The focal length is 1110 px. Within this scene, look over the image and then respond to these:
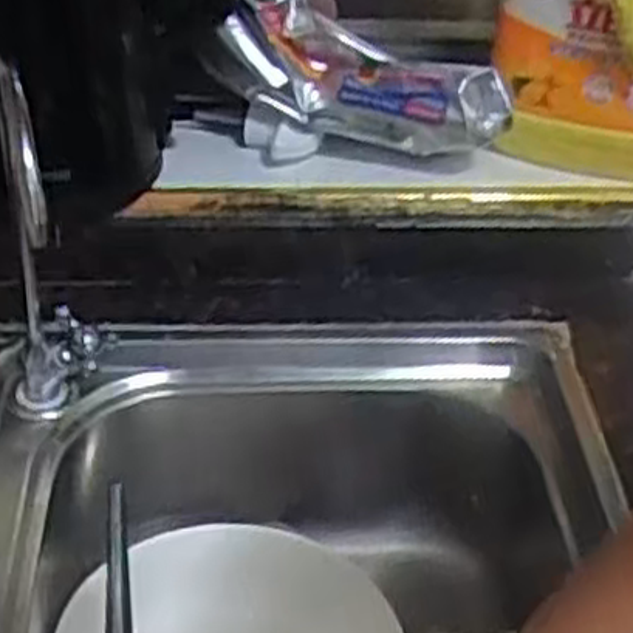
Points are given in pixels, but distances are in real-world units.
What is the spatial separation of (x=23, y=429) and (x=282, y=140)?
0.278 metres

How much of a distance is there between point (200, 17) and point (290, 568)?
39.2cm

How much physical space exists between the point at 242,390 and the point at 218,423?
2.7cm

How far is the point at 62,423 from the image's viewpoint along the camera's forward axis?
2.339 feet

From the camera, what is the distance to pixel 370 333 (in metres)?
0.758

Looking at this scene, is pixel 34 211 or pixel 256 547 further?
pixel 256 547

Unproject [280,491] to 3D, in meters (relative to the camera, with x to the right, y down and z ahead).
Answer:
(-0.025, 0.122, 0.772)

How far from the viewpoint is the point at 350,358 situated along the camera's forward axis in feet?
2.474

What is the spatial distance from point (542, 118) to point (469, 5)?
0.413 meters

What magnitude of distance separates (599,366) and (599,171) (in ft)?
0.518

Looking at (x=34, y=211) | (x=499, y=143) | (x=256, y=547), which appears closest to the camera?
(x=34, y=211)

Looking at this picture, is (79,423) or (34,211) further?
(79,423)

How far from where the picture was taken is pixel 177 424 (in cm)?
74.1

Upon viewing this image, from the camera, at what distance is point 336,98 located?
31.17 inches

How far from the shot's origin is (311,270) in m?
0.792

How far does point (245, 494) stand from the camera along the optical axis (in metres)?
0.772

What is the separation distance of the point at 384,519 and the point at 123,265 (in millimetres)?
256

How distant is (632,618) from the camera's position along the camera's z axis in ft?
1.083

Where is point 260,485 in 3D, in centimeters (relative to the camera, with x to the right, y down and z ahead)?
(-3.9, 11.7, 76.9)

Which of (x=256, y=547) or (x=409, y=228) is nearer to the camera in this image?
(x=256, y=547)

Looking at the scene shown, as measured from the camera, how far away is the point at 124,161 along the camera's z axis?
1.241 m

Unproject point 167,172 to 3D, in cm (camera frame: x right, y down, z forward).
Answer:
(-10.7, -10.4, 80.4)

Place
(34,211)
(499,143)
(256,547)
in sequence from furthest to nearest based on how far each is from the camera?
1. (499,143)
2. (256,547)
3. (34,211)
